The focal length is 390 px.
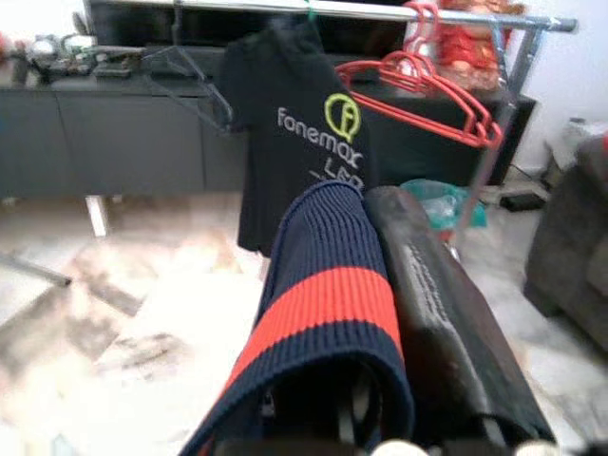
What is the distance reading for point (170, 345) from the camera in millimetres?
1042

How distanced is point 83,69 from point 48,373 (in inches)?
34.34

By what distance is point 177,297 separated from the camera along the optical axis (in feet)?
3.887

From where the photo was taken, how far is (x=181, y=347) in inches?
41.01

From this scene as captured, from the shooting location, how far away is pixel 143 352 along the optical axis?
1.016 meters

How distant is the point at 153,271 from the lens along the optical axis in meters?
1.276

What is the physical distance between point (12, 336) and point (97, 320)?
0.203 m

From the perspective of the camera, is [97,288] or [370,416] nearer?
[370,416]

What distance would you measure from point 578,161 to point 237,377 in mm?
1317

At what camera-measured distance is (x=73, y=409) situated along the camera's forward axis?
2.896 ft

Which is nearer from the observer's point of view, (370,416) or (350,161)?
(370,416)

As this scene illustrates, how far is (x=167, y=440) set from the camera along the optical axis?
0.843 metres

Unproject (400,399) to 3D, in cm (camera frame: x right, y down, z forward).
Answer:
(1.8, 3.4, 7.3)

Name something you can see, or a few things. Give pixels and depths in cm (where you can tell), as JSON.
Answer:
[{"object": "garment", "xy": [323, 303], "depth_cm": 8.1}, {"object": "empty black hanger", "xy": [191, 80]}]

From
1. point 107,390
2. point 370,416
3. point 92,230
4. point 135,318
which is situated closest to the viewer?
point 370,416

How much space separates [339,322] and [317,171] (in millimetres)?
671

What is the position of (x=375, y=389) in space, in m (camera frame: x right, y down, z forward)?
(0.014, 0.032, 0.076)

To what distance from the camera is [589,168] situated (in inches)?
41.23
